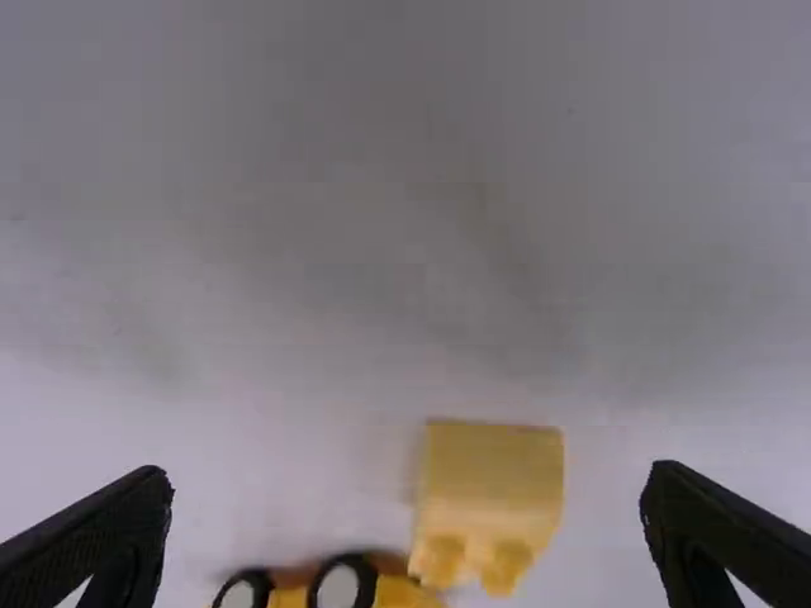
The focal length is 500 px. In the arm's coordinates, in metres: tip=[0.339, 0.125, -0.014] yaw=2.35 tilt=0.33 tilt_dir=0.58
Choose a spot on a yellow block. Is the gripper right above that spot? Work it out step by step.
Yellow block: at (491, 495)
Where the gripper would land: (417, 386)
Offset right in the image ≈ 0.017 m
Offset up in the image ≈ -0.018 m
Image right, in the arm's axes = (cos(yaw), sin(yaw)) = (cos(2.35), sin(2.35)) = (-0.703, 0.711)
Image up, in the arm's axes = (-sin(yaw), cos(yaw)) = (-0.711, -0.703)
Move = offset right * image right + offset up * image up = 0.017 * (-0.703, 0.711) + (-0.018) * (-0.711, -0.703) = (0.001, 0.025) m
New position = tip + move = (0.339, 0.125) + (0.001, 0.025) = (0.340, 0.150) m
Length of the move = sqrt(0.001^2 + 0.025^2) = 0.025 m
Lined up (within 0.02 m)? 0.025 >= 0.02, so no
